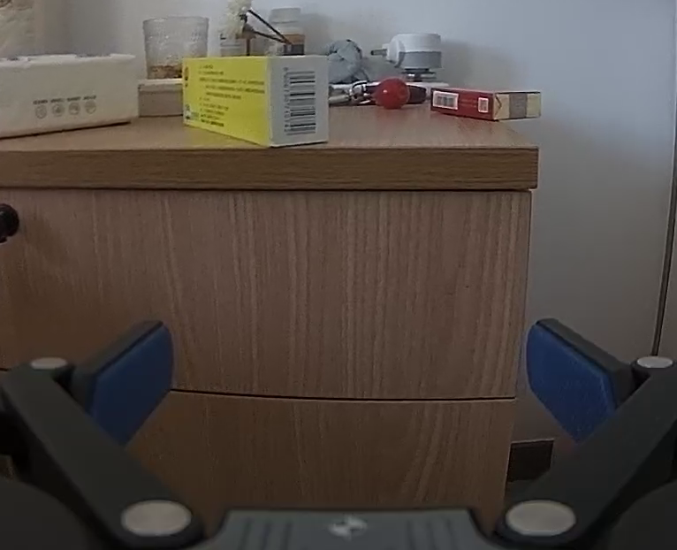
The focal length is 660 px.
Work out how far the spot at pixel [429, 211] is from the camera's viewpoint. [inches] 15.4 in
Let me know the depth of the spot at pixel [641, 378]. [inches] 3.7 in
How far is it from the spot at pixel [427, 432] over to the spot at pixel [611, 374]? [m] 0.357 m
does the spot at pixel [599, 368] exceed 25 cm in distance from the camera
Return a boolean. False
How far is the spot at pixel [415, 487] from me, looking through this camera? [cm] 46.2 cm
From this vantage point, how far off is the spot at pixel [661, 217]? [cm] 85.9 cm
